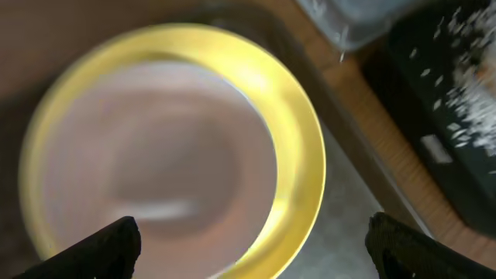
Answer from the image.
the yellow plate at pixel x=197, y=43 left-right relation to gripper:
left
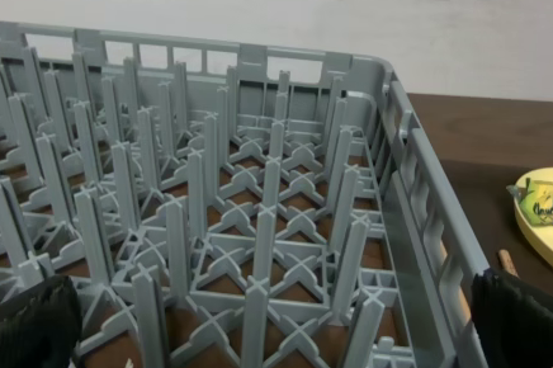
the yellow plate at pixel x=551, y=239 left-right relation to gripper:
right
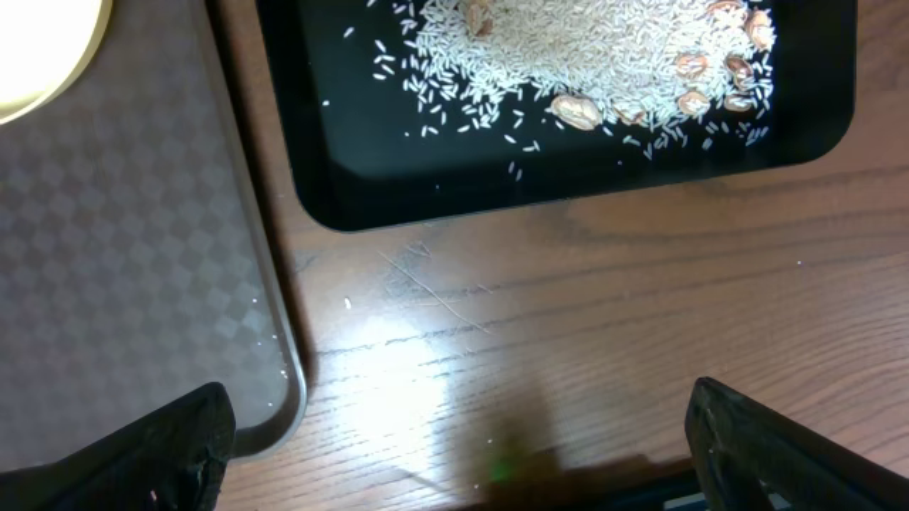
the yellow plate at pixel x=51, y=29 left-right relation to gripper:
left
